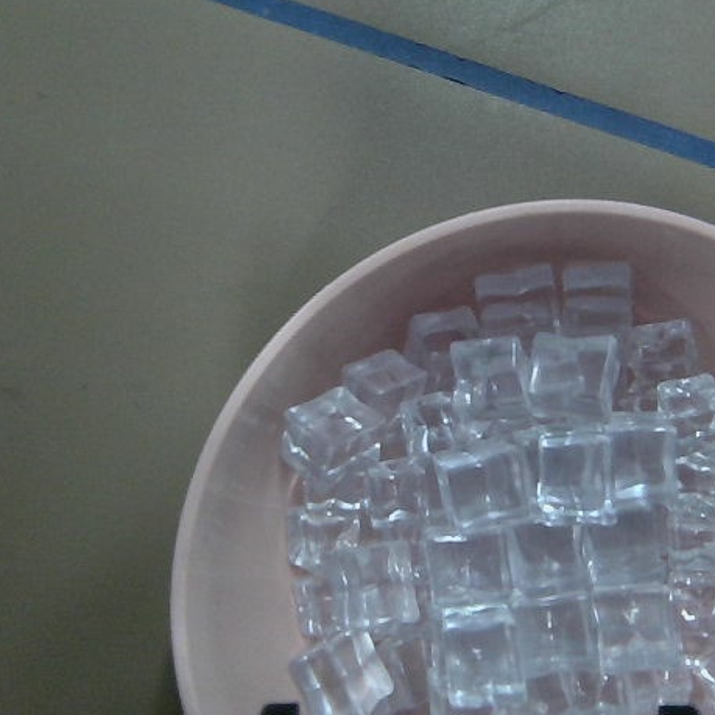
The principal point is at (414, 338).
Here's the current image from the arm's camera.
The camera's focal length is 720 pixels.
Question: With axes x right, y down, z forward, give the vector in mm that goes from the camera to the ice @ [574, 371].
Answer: (48, 10, 218)

